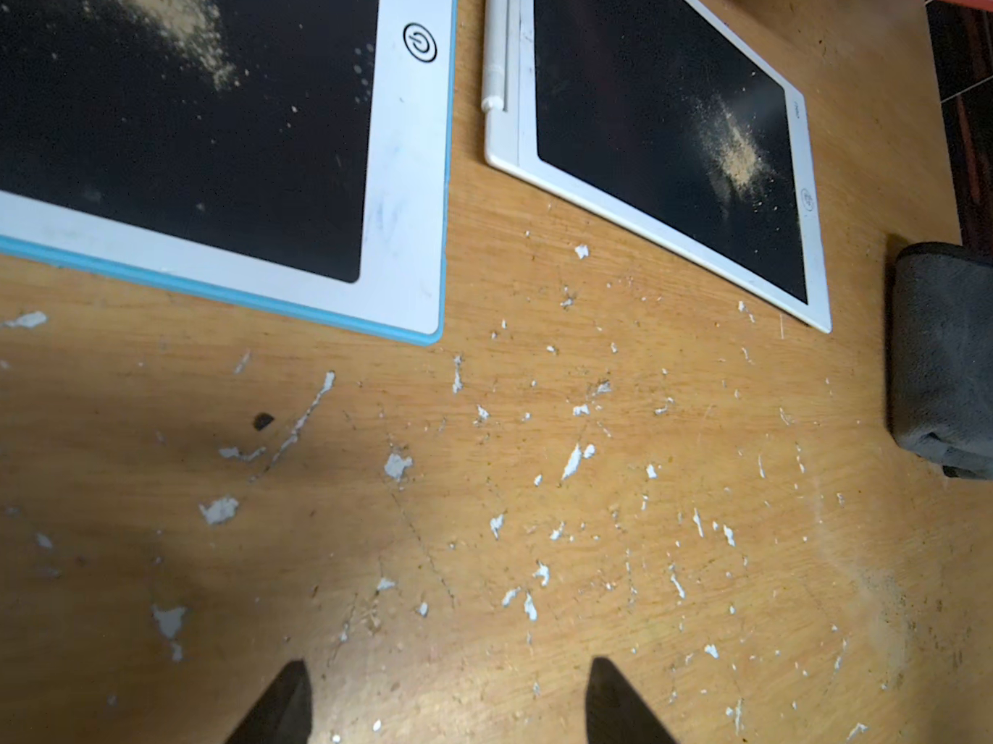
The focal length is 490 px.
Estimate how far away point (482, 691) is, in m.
0.15
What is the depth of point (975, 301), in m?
0.34
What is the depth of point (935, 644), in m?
0.34
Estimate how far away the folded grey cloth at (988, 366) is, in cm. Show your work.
Physical size ≈ 15.2 cm
Edges: (988, 257), (988, 480)
Apparent size = 480 − 257 = 223 px
Distance = focal length × physical size / apparent size = 490 × 15.2 / 223 = 33.4 cm
